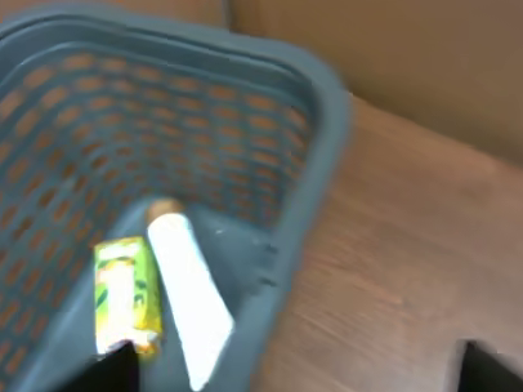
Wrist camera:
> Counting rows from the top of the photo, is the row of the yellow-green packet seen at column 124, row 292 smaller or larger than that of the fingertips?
Smaller
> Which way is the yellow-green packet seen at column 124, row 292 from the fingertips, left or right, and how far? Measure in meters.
Left: 0.177 m
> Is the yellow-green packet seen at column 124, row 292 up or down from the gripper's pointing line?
Down
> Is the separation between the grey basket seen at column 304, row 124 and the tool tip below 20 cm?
Nope
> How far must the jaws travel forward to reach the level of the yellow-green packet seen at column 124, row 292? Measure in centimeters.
Approx. 28.6 cm
